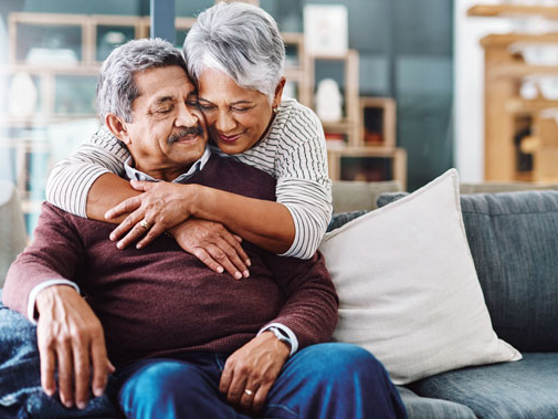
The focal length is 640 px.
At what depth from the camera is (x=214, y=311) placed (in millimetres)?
1279

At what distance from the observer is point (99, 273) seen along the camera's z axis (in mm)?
1348

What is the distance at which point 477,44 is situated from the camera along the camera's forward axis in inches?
232

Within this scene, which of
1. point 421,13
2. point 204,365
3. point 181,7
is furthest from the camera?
point 421,13

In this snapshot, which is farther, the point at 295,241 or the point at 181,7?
the point at 181,7

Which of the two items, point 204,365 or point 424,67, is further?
point 424,67

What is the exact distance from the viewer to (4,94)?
3.92 meters

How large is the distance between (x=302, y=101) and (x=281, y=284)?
14.0ft

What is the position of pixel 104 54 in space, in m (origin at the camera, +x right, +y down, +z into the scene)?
(-1.28, -1.13, 4.70)

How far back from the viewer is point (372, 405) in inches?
42.3

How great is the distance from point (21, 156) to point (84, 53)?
1577 mm

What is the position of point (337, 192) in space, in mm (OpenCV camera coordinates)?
(196, -55, 2129)

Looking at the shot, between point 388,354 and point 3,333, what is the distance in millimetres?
819

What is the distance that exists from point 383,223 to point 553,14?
485cm

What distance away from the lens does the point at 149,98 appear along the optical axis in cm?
139

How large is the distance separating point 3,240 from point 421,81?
176 inches

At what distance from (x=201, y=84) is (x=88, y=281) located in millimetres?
496

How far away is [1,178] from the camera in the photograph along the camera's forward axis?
253 centimetres

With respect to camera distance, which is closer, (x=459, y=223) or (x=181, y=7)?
(x=459, y=223)

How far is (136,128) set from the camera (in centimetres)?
142

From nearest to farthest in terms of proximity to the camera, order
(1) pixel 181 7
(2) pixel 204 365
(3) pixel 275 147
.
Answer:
1. (2) pixel 204 365
2. (3) pixel 275 147
3. (1) pixel 181 7

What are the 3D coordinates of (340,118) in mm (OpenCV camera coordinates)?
(551, -806, 5665)

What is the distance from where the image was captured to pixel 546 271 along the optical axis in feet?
5.52
